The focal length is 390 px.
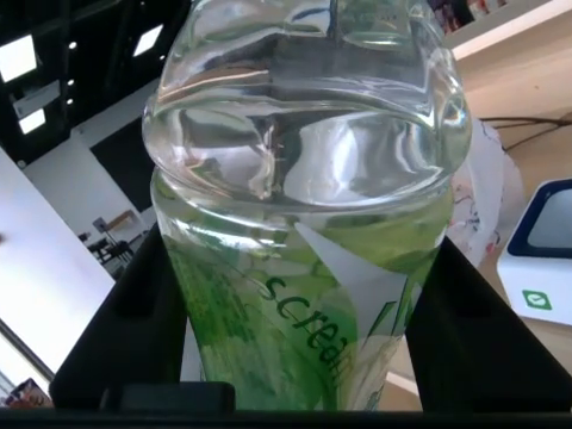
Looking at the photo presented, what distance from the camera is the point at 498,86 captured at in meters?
0.68

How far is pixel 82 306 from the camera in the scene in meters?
2.75

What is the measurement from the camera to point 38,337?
8.477 feet

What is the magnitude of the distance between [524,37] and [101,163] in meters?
5.09

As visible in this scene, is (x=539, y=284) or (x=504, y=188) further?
(x=504, y=188)

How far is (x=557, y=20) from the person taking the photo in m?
0.56

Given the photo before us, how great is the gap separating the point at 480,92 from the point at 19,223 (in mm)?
2929

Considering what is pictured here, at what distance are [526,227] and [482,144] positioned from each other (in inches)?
5.76

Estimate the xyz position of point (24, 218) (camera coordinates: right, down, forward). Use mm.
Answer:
(-1842, 30, 2619)

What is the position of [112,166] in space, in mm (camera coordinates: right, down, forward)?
(-2239, -622, 4888)

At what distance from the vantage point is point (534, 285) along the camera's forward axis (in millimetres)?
309

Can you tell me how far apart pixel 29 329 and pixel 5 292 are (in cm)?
30.1

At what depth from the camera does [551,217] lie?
1.102 feet

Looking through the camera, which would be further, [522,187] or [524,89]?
[524,89]

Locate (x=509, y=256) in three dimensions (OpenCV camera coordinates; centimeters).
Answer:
(18.3, 3.5, 33.0)

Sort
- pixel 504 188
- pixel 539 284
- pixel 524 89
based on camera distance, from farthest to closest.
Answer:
pixel 524 89
pixel 504 188
pixel 539 284

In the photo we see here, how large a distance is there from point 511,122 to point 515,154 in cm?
11.1

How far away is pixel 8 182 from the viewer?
258.1 cm

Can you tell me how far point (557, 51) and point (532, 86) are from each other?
65 mm

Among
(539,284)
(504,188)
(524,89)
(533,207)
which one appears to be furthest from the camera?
(524,89)

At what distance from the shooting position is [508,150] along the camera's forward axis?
0.62m

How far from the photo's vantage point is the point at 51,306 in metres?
2.66
